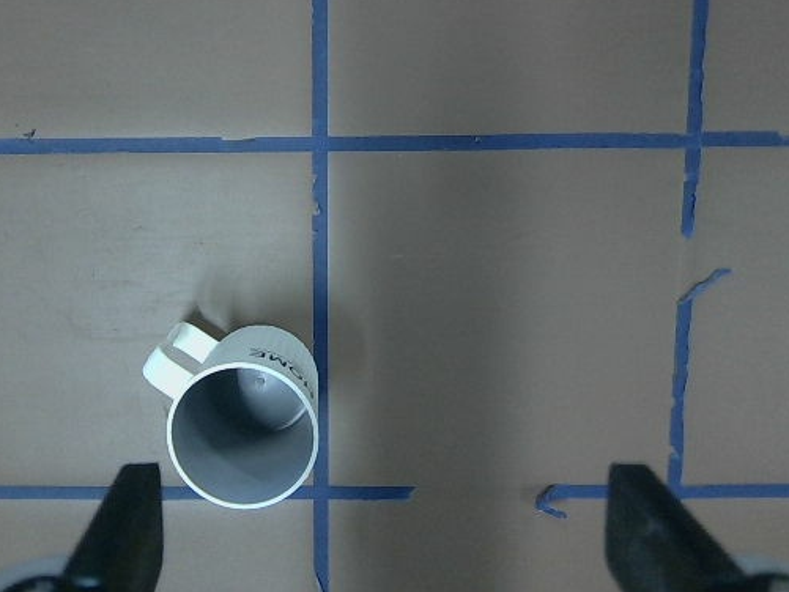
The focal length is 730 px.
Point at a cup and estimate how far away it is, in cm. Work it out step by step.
Location: (243, 413)
Edges: (230, 334), (230, 507)
Apparent size = 507 − 334 = 173 px
True size ≈ 10.7 cm
Distance = focal length × true size / apparent size = 730 × 10.7 / 173 = 45.2 cm
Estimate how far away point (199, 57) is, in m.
0.467
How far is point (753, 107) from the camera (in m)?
0.464
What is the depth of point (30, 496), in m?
0.505
